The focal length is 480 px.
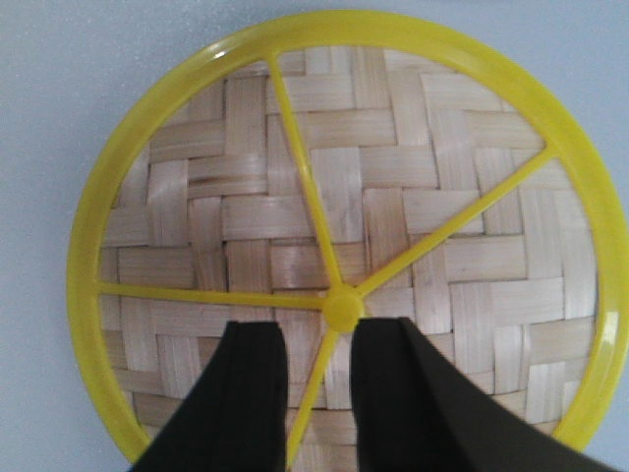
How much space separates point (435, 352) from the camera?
9.4 cm

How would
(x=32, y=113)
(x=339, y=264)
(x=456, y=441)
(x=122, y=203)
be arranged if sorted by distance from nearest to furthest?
1. (x=456, y=441)
2. (x=339, y=264)
3. (x=122, y=203)
4. (x=32, y=113)

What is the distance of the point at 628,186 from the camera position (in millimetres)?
205

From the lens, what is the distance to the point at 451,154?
0.582 ft

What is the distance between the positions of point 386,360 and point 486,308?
92mm

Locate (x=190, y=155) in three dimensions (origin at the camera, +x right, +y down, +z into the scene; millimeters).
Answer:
(-46, -26, 184)

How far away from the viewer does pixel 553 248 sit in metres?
0.180

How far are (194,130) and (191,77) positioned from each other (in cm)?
2.2

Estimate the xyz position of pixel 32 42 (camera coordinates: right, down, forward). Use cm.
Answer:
(-12.1, -7.9, 21.3)

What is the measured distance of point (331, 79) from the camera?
18.3 cm

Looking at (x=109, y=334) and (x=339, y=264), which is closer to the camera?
(x=339, y=264)

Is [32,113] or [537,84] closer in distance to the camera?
[537,84]

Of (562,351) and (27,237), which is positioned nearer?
(562,351)

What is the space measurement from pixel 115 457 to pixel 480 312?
0.550 feet

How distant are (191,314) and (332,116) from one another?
3.54 inches

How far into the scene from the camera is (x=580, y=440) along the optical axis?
7.37 inches

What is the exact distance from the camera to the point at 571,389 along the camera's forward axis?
0.606 feet

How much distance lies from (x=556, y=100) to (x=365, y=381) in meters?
0.146

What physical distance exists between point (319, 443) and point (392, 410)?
0.105 m

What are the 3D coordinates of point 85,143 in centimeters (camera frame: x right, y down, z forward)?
(-9.8, -3.6, 21.2)

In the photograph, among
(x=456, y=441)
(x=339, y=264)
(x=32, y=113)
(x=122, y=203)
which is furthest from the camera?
(x=32, y=113)

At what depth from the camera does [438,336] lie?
0.173 m

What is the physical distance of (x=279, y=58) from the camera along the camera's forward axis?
0.186m
